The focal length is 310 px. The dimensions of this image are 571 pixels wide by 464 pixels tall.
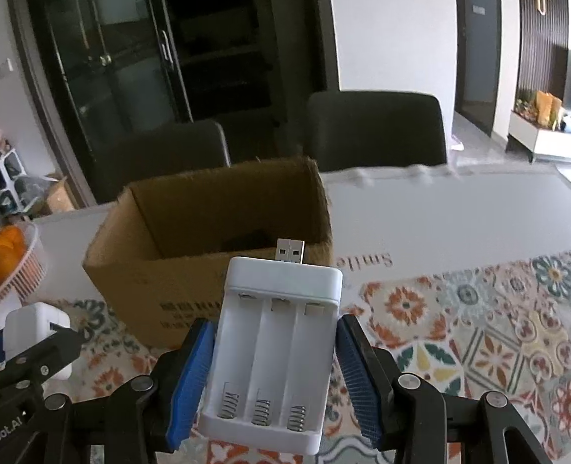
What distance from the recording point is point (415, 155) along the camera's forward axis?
732 mm

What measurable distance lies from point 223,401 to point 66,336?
0.10 meters

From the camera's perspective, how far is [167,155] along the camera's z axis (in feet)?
2.15

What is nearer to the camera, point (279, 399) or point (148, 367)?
point (279, 399)

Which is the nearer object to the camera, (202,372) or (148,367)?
(202,372)

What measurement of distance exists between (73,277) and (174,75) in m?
1.18

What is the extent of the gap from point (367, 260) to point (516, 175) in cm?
47.4

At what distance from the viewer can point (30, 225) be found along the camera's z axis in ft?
1.63

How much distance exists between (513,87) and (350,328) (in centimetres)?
292.3

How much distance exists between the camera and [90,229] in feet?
1.88

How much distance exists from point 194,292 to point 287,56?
145.6cm

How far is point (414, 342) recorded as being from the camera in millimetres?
312

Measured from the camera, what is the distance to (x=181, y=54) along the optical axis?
142.5 cm

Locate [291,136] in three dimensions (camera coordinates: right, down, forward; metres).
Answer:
(0.038, -0.529, 1.653)

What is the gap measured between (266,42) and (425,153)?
3.494ft

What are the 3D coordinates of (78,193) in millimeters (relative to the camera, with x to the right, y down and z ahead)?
(-1242, -246, 1548)

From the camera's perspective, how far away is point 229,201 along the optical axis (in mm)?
373

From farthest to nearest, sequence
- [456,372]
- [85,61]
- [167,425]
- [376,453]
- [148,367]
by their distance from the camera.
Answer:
[85,61], [148,367], [456,372], [376,453], [167,425]

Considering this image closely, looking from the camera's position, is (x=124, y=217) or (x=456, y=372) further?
(x=124, y=217)

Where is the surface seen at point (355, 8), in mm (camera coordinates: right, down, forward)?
(304, -947, 1030)

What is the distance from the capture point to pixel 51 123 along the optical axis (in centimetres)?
126.7

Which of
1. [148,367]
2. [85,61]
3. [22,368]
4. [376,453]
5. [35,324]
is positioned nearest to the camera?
[22,368]

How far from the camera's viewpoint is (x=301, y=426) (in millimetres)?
94
